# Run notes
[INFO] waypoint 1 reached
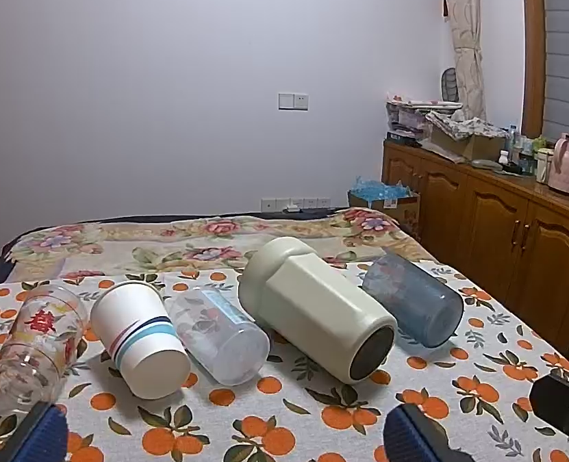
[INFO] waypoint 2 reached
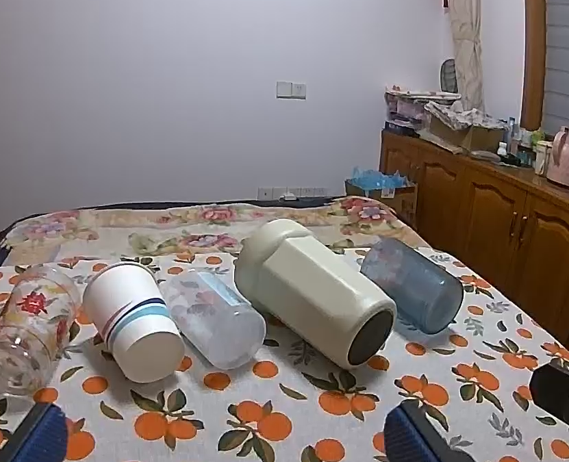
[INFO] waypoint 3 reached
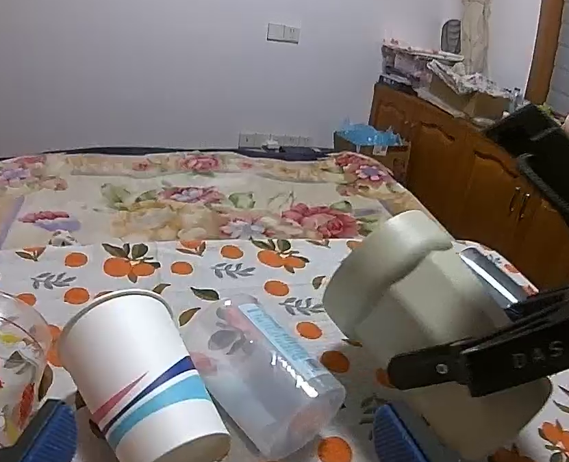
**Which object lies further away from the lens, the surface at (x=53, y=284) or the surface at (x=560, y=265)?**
The farther one is the surface at (x=560, y=265).

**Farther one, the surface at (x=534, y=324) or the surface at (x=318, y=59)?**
It's the surface at (x=318, y=59).

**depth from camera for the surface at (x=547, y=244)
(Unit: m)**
That's 1.33 m.

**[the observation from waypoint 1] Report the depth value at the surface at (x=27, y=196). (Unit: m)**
Approximately 1.99 m.

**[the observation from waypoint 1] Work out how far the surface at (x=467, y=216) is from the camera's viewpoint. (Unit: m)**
The depth is 1.83 m.

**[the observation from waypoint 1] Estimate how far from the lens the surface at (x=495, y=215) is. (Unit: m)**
About 1.65 m.

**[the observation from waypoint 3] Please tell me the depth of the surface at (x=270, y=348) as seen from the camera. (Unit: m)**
The depth is 0.21 m.

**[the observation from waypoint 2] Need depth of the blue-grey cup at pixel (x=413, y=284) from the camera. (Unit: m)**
0.39 m, roughly.

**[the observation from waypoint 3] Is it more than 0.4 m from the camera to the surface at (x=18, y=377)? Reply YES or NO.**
NO

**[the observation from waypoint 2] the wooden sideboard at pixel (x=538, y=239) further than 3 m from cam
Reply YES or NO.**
NO

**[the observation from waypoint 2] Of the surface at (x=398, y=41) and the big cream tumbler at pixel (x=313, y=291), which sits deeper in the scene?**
The surface at (x=398, y=41) is further.

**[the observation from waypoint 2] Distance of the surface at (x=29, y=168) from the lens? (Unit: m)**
It's about 1.95 m away.

